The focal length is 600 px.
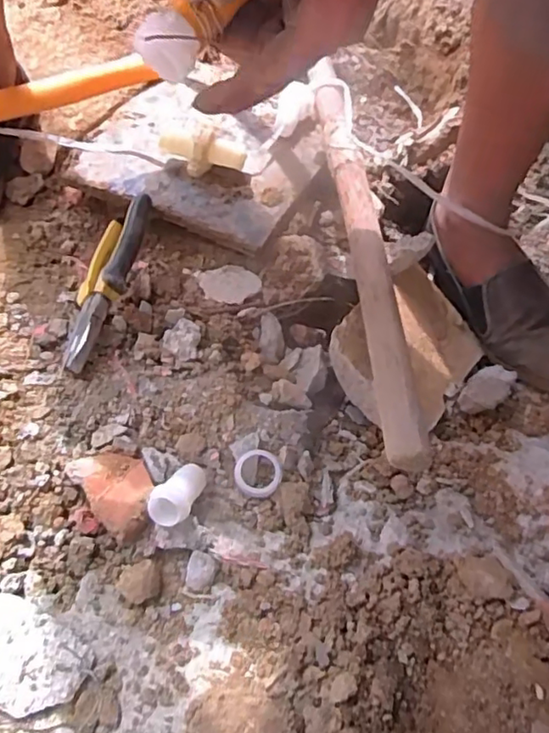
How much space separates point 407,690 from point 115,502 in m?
0.233

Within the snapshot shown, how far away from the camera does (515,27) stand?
43.3 cm

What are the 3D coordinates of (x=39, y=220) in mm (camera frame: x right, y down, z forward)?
(-247, -153, 638)

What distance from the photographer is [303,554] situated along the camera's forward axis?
17.41 inches

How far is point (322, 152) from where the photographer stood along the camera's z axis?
65.5 cm

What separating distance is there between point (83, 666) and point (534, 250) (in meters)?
0.589

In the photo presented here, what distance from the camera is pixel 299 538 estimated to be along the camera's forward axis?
44.8cm

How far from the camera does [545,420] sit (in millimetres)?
554

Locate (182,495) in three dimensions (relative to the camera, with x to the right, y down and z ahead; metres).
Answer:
(-0.066, 0.093, 0.430)

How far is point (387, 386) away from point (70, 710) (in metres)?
0.291

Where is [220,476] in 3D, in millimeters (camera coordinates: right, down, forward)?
(-44, 89, 485)

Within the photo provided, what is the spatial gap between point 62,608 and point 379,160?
52.6 centimetres

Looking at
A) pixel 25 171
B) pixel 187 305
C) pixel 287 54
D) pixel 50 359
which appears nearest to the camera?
pixel 287 54

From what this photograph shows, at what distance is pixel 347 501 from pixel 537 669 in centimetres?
17.4

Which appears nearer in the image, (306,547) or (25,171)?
(306,547)

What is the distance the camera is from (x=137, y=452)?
1.558ft

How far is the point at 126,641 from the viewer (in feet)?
1.280

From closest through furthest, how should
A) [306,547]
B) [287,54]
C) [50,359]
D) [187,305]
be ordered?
[287,54] < [306,547] < [50,359] < [187,305]

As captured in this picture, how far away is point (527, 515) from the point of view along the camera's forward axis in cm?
47.1

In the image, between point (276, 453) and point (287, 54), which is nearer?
point (287, 54)

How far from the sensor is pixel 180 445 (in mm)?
489

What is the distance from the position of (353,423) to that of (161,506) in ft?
0.649

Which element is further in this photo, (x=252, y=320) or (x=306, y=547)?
(x=252, y=320)
